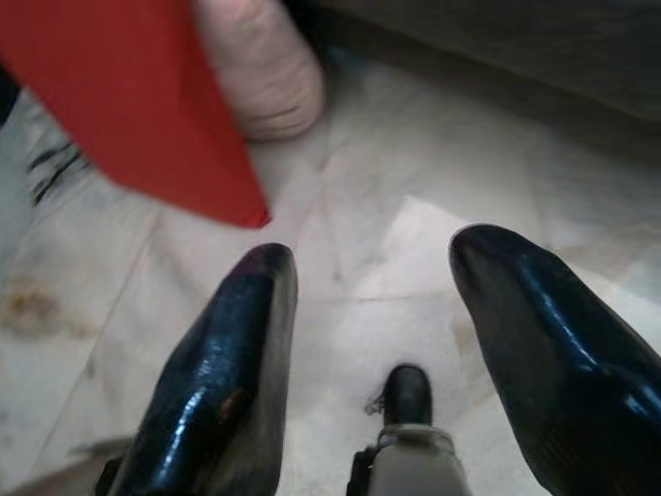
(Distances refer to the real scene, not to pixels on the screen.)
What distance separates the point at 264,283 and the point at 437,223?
650mm

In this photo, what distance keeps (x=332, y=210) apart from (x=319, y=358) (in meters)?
0.248

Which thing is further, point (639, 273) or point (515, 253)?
point (639, 273)

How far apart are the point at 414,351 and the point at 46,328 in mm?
723

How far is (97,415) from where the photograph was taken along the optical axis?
783mm

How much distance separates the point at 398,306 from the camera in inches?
26.23

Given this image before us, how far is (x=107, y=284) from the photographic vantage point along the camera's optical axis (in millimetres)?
815

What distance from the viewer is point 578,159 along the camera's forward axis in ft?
2.396

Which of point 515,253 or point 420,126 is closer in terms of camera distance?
point 515,253

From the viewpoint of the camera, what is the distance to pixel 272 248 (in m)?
0.088

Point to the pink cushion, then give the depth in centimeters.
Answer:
(259, 71), 51.5 centimeters

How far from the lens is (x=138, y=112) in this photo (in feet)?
1.627

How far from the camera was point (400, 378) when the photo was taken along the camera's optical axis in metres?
0.621

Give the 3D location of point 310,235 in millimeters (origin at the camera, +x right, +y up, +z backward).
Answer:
(-32, 14, -725)

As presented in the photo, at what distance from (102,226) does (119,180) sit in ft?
0.402

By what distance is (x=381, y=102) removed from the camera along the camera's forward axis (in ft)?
2.545

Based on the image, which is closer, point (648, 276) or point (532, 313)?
point (532, 313)

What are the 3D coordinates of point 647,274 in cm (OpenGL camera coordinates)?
(46.8, -4.5, -61.3)
